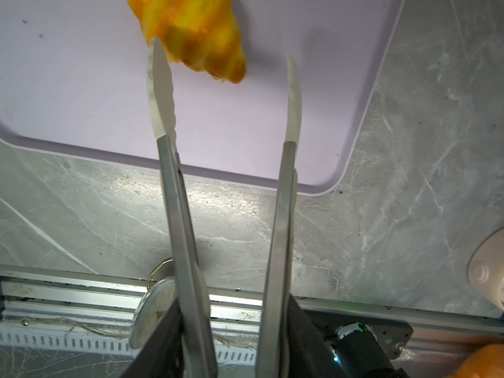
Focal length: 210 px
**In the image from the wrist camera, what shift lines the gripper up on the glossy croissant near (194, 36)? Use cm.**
2.8 centimeters left, 10.9 centimeters up

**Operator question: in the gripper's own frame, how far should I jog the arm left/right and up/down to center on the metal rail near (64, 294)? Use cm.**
22.8 centimeters left, 17.1 centimeters down

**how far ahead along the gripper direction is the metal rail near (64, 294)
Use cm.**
13.4 centimeters

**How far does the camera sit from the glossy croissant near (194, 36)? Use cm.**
16.8 centimeters

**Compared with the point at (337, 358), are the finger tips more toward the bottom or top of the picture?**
top

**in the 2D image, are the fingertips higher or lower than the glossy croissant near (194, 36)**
lower

